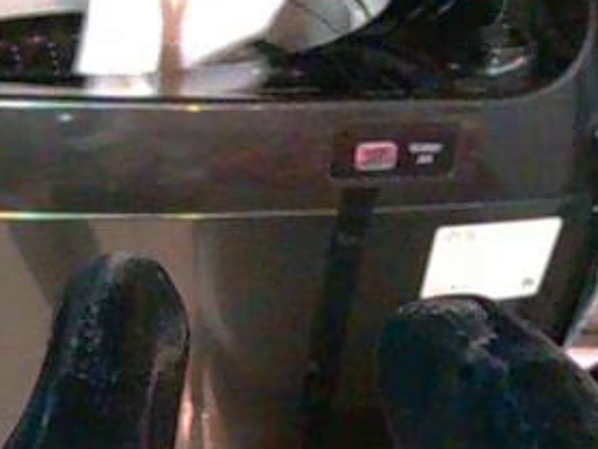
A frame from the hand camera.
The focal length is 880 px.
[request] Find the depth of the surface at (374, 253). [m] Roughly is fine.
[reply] 0.38m
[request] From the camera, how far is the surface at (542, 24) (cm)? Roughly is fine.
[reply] 38cm
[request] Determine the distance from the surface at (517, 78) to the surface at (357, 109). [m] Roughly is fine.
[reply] 0.07m
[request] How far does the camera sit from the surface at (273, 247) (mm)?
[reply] 372mm
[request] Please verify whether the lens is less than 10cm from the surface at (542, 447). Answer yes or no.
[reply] yes
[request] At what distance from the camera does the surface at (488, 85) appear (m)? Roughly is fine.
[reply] 0.36m
